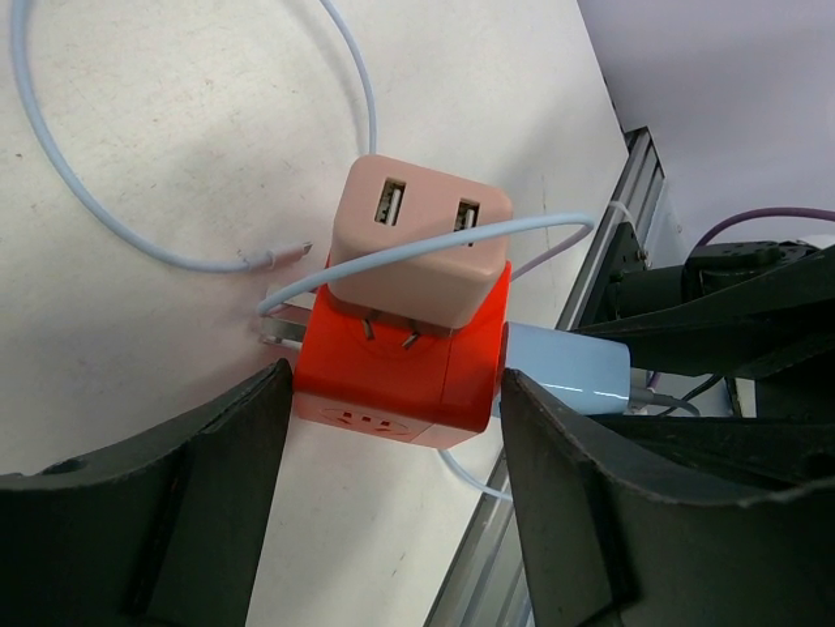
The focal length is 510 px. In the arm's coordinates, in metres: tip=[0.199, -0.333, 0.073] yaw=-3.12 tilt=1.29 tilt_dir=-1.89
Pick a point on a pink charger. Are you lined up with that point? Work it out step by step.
Pink charger: at (418, 255)
Spot straight below the gripper: (395, 377)
Gap right in the image ≈ -0.029 m (measured in the arm's xy plane; from this camera angle, the point appears right of the landing spot)
Gap up in the image ≈ 0.022 m
Image right, in the arm's axes = (cos(yaw), sin(yaw)) = (cos(-3.12), sin(-3.12)) = (-1.000, -0.022)
Image up, in the arm's axes = (-sin(yaw), cos(yaw)) = (0.022, -1.000)
Move = gap right × image right + gap up × image up = -0.029 × (-1.000, -0.022) + 0.022 × (0.022, -1.000) = (0.029, -0.021) m
New position = tip + move = (0.199, -0.333) + (0.029, -0.021) = (0.228, -0.354) m
Length of the move = √(0.029² + (-0.021)²) = 0.036 m
Lined up (within 0.02 m)? 0.036 ≥ 0.02, so no
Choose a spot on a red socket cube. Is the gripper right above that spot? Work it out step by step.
Red socket cube: at (379, 392)
Spot straight below the gripper: (395, 377)
Gap right in the image ≈ -0.006 m
Gap up in the image ≈ -0.005 m
Image right, in the arm's axes = (cos(yaw), sin(yaw)) = (cos(-3.12), sin(-3.12)) = (-1.000, -0.022)
Image up, in the arm's axes = (-sin(yaw), cos(yaw)) = (0.022, -1.000)
Move = gap right × image right + gap up × image up = -0.006 × (-1.000, -0.022) + (-0.005) × (0.022, -1.000) = (0.006, 0.005) m
New position = tip + move = (0.199, -0.333) + (0.006, 0.005) = (0.205, -0.328) m
Length of the move = √(0.006² + 0.005²) = 0.008 m
Lined up (within 0.02 m)? 0.008 < 0.02, so yes
